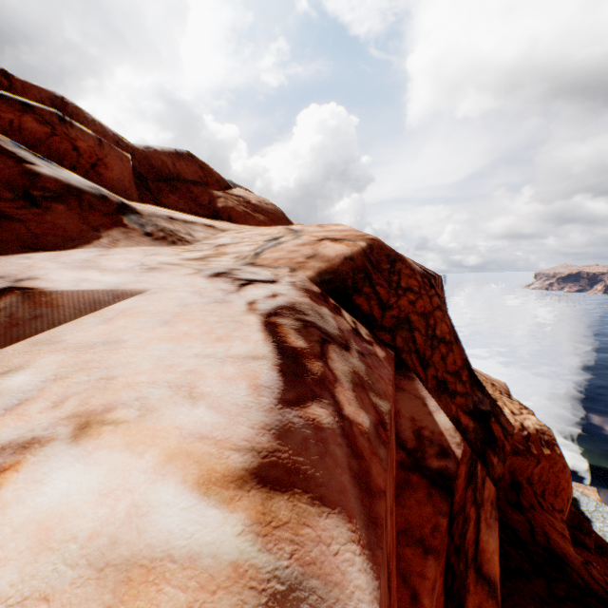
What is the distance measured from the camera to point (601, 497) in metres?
28.9

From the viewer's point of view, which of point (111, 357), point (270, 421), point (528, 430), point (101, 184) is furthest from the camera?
point (528, 430)

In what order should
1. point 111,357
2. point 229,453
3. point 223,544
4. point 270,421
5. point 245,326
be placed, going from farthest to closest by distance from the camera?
point 245,326, point 111,357, point 270,421, point 229,453, point 223,544

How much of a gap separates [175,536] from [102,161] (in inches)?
555

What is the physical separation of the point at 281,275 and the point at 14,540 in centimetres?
470

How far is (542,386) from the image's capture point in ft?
177

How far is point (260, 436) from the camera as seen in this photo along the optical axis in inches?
80.0

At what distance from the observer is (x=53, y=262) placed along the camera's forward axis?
16.9ft

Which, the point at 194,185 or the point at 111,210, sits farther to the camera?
the point at 194,185

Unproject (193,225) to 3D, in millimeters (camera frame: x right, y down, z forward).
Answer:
(-3296, -2334, 9055)

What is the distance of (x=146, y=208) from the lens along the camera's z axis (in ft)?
30.4

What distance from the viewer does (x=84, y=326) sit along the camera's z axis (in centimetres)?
381

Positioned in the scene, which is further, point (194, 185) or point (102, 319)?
point (194, 185)

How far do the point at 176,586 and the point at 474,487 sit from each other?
450 centimetres

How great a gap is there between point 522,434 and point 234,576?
14.8 meters

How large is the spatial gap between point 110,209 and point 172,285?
4508mm

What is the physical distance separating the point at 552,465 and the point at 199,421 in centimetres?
1474

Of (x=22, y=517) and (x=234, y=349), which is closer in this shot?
(x=22, y=517)

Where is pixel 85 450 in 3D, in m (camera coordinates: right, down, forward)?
(-1.29, 0.87, 1.79)

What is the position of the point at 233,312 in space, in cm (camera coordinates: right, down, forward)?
(-91, 10, 390)

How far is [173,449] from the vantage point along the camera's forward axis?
183 centimetres

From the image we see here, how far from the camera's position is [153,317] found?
11.9 ft

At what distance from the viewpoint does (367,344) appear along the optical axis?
461cm
